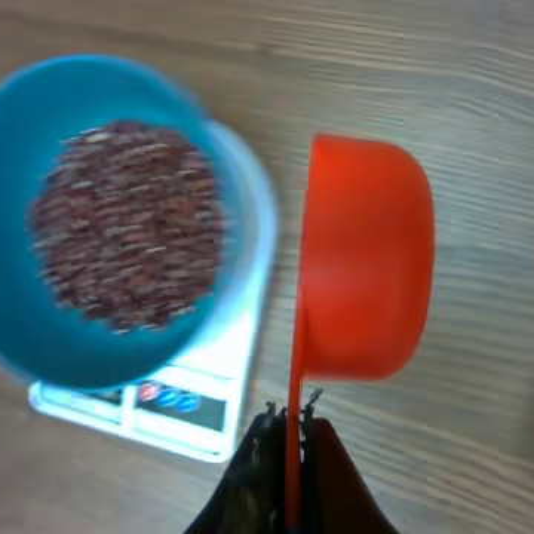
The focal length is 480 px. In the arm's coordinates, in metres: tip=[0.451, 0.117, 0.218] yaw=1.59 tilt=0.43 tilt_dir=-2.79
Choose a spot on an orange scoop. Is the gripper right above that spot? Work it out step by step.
Orange scoop: at (365, 260)
Where the gripper would land: (356, 310)
Offset right in the picture ≈ 0.011 m
Offset up in the picture ≈ 0.036 m
Picture right, in the arm's axes = (cos(yaw), sin(yaw)) = (cos(1.59), sin(1.59)) = (-0.019, 1.000)
Picture up, in the arm's axes = (-sin(yaw), cos(yaw)) = (-1.000, -0.019)
Move = offset right · picture right + offset up · picture up = 0.011 · (-0.019, 1.000) + 0.036 · (-1.000, -0.019) = (-0.036, 0.010) m
New position = tip + move = (0.451, 0.117) + (-0.036, 0.010) = (0.415, 0.127) m
Distance to move = √((-0.036)² + 0.010²) = 0.037 m
Lined up (within 0.02 m)? 0.037 ≥ 0.02, so no
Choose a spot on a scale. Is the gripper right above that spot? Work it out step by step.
Scale: at (223, 356)
Where the gripper would land: (356, 310)
Offset right in the picture ≈ -0.084 m
Offset up in the picture ≈ -0.029 m
Picture right, in the arm's axes = (cos(yaw), sin(yaw)) = (cos(1.59), sin(1.59)) = (-0.019, 1.000)
Picture up, in the arm's axes = (-sin(yaw), cos(yaw)) = (-1.000, -0.019)
Move = offset right · picture right + offset up · picture up = -0.084 · (-0.019, 1.000) + (-0.029) · (-1.000, -0.019) = (0.031, -0.083) m
New position = tip + move = (0.451, 0.117) + (0.031, -0.083) = (0.482, 0.034) m
Distance to move = √(0.031² + (-0.083)²) = 0.089 m
Lined up (within 0.02 m)? 0.089 ≥ 0.02, so no
